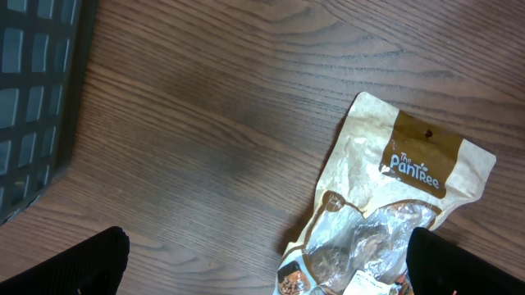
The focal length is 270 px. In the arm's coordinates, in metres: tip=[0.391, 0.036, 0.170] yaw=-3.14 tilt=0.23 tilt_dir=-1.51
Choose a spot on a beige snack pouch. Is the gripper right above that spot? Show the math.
Beige snack pouch: pixel (405, 171)
Spot straight below the gripper: (266, 143)
Error right in the picture ≈ 0.129 m
Error up in the picture ≈ -0.018 m
Picture right, in the arm's axes = (cos(yaw), sin(yaw)) = (cos(-3.14), sin(-3.14)) = (-1.000, -0.002)
Picture up, in the arm's axes = (-sin(yaw), cos(yaw)) = (0.002, -1.000)
Move = error right × picture right + error up × picture up = 0.129 × (-1.000, -0.002) + (-0.018) × (0.002, -1.000) = (-0.129, 0.018) m
Target = tip + move = (0.391, 0.036) + (-0.129, 0.018) = (0.262, 0.054) m
Distance to move = √((-0.129)² + 0.018²) = 0.130 m
Lined up (within 0.02 m)? 0.130 ≥ 0.02, so no
